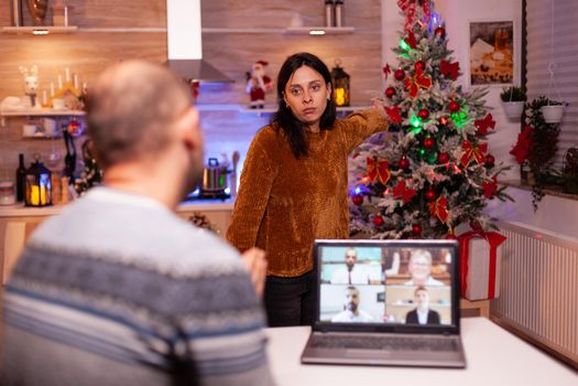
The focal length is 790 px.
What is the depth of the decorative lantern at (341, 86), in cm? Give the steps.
Edge pixels: (339, 59), (343, 106)
Physical size: about 30.8 cm
Size in the image = sqrt((343 - 339)^2 + (106 - 59)^2) = 47 px
Distance = focal length * physical size / size in the image = 790 * 30.8 / 47 = 517.7 cm
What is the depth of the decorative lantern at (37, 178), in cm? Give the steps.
Edge pixels: (37, 156), (37, 206)
Physical size: about 30.7 cm
Size in the image = 206 - 156 = 50 px
Distance = focal length * physical size / size in the image = 790 * 30.7 / 50 = 485.1 cm
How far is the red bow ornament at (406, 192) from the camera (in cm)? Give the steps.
Edge pixels: (394, 186), (411, 198)
Physical size: about 11.0 cm
Size in the image = sqrt((411 - 394)^2 + (198 - 186)^2) = 21 px
Distance = focal length * physical size / size in the image = 790 * 11.0 / 21 = 413.8 cm
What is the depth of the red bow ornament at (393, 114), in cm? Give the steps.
Edge pixels: (384, 109), (400, 109)
Physical size: about 8.2 cm
Size in the image = 400 - 384 = 16 px
Distance = focal length * physical size / size in the image = 790 * 8.2 / 16 = 404.9 cm
